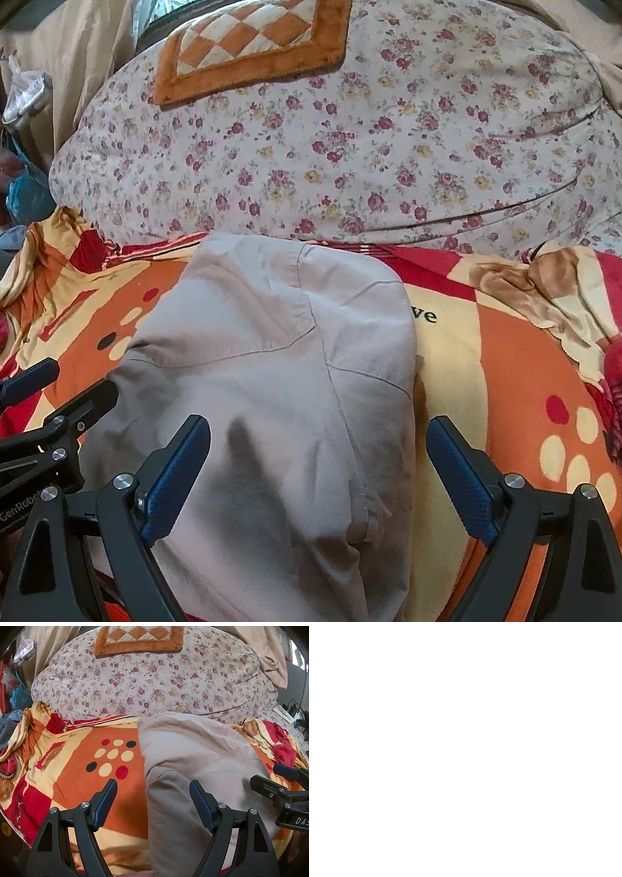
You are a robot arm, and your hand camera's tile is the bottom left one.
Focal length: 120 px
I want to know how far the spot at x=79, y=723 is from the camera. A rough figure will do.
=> 42 centimeters
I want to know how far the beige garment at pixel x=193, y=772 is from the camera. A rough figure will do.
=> 16 centimeters
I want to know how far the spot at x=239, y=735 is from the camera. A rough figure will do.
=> 20 centimeters
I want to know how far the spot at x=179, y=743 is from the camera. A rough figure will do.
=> 20 centimeters
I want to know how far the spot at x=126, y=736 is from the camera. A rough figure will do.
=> 36 centimeters
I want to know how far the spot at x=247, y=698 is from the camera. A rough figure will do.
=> 40 centimeters
